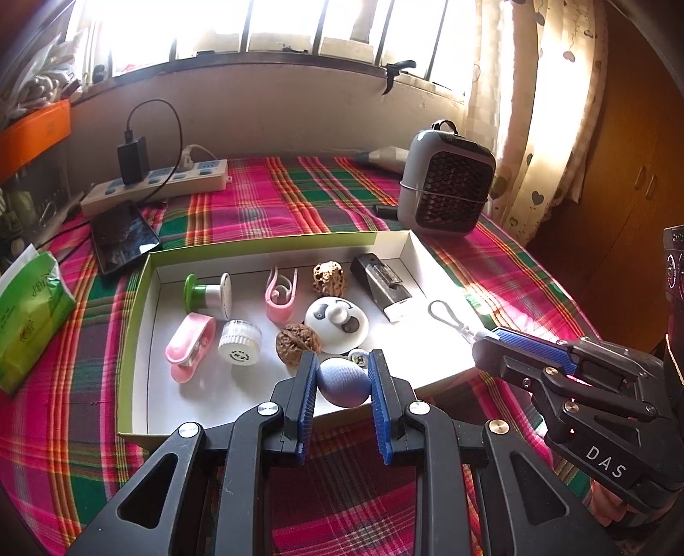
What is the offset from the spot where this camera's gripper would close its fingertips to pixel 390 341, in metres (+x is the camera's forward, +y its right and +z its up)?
(0.068, 0.038, -0.004)

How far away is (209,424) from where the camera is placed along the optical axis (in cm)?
13.0

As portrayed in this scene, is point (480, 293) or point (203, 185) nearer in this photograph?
point (480, 293)

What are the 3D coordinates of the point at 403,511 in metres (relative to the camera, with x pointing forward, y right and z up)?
(0.112, 0.036, -0.129)

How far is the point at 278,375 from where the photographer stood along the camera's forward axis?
0.537 ft

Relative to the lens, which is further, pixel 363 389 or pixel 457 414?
pixel 457 414

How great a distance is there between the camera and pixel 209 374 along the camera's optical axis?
0.501 feet

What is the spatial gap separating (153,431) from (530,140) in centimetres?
97.8

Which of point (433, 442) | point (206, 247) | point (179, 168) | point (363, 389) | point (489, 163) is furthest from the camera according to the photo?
point (179, 168)

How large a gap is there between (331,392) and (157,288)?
17.9 cm

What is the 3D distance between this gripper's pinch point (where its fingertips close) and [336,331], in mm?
46

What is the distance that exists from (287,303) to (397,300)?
0.085 meters

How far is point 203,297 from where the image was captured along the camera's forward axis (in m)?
0.167

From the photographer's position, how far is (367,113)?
47.9 centimetres

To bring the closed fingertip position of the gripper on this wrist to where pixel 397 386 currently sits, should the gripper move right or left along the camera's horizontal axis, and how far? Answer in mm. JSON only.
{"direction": "right", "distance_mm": 21}

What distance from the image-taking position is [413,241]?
246 mm

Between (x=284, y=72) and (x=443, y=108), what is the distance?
0.397 m

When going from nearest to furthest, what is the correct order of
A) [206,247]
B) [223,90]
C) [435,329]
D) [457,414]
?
[457,414]
[206,247]
[435,329]
[223,90]

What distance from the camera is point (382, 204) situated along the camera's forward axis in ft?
1.225

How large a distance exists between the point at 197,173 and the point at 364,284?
11.57 inches

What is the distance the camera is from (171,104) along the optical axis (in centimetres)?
31.6

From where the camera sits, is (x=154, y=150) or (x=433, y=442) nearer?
(x=433, y=442)

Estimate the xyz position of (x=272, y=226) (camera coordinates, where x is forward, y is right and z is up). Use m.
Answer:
(0.282, -0.078, 0.073)

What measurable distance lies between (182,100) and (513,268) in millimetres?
627

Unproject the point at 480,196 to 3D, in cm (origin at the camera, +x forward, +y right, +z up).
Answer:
(28.3, 17.4, 11.8)

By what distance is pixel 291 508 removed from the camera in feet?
0.350

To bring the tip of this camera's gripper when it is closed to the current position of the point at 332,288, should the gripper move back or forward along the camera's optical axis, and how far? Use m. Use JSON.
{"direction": "forward", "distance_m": 0.071}
